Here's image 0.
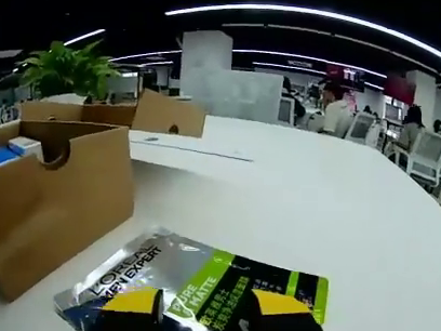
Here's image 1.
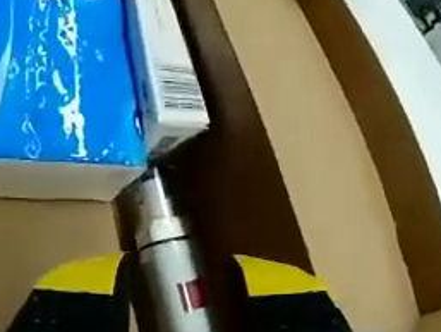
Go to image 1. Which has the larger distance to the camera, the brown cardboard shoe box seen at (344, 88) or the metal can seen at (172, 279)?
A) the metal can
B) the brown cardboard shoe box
B
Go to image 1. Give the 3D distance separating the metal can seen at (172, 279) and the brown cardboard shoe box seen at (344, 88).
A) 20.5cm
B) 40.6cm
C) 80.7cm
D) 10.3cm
A
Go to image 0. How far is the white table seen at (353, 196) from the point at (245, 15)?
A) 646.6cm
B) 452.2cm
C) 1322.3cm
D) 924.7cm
B
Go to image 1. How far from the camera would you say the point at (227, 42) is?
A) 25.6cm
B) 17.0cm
B
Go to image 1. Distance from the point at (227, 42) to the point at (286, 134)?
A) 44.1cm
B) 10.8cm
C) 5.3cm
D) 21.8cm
C
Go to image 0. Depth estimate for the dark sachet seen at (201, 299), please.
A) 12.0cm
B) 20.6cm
A
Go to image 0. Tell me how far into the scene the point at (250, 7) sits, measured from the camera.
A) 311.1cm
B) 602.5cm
A
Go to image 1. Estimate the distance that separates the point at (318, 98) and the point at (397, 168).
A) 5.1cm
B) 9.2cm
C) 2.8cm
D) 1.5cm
B
